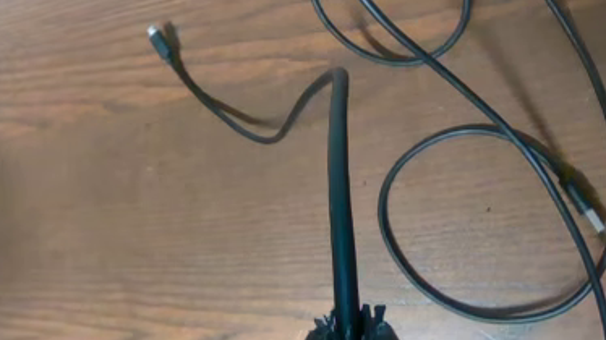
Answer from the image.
nearest pick (point (x=96, y=41), point (x=219, y=161))	point (x=219, y=161)
front-most of point (x=334, y=42), point (x=480, y=209)	point (x=480, y=209)
point (x=119, y=332) camera depth (millimeters)	419
real distance point (x=334, y=42) to point (x=480, y=209) (millimeters)	153
est. distance point (x=146, y=167) to point (x=277, y=25) (millimeters)	154
